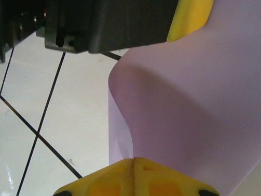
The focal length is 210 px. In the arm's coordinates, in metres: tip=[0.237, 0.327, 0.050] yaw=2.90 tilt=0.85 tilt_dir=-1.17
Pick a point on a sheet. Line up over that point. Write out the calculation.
Sheet: at (212, 97)
Going straight down, the gripper lands at: (169, 159)
Gap right in the picture ≈ 0.028 m
Gap up in the picture ≈ 0.035 m
Picture right, in the arm's axes = (cos(yaw), sin(yaw)) = (cos(2.90), sin(2.90)) = (-0.971, 0.239)
Picture up, in the arm's axes = (-sin(yaw), cos(yaw)) = (-0.239, -0.971)
Move = gap right × picture right + gap up × picture up = 0.028 × (-0.971, 0.239) + 0.035 × (-0.239, -0.971) = (-0.036, -0.027) m
New position = tip + move = (0.237, 0.327) + (-0.036, -0.027) = (0.201, 0.300) m
Distance to move = √((-0.036)² + (-0.027)²) = 0.045 m
Lined up to begin with (within 0.02 m)? 0.045 ≥ 0.02, so no
